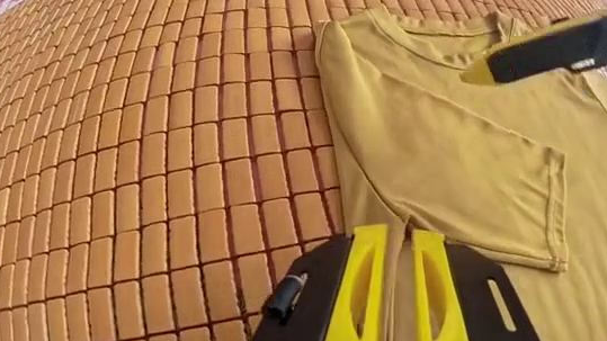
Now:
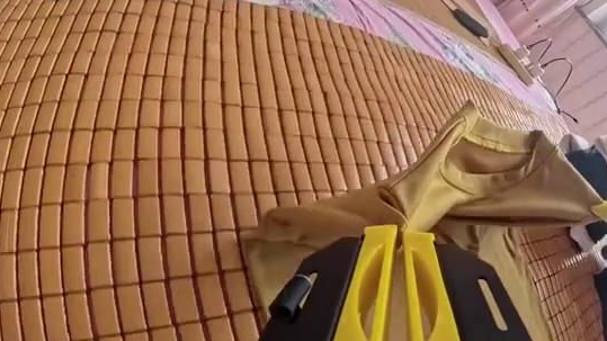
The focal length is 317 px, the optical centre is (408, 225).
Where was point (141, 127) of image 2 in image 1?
[206, 16]
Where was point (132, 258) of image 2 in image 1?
[187, 104]
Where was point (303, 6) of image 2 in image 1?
out of view
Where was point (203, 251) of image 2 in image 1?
[259, 93]
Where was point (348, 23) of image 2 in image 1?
out of view
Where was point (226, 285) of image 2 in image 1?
[281, 121]
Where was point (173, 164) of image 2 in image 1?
[235, 34]
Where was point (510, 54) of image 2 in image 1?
out of view
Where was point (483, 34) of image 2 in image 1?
out of view
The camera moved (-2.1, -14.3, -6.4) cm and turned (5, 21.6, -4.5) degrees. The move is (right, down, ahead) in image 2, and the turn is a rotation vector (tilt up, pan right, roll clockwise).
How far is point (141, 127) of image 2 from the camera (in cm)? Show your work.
Match in image 1: (206, 16)
Lens distortion: too large to triangulate
Estimated depth ≈ 26.3 cm
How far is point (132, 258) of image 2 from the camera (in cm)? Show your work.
Match in image 1: (187, 104)
Lens distortion: too large to triangulate
Estimated depth ≈ 22.3 cm
